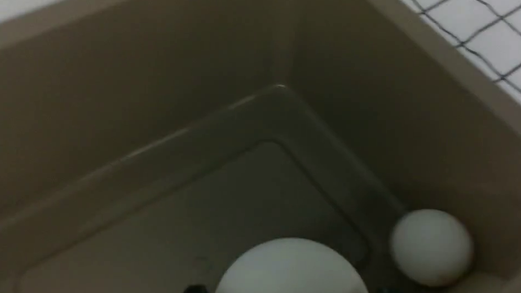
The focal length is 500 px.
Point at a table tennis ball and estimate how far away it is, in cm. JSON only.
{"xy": [430, 239], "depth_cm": 24.9}
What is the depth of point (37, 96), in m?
0.235
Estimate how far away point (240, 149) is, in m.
0.309
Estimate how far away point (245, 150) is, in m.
0.309
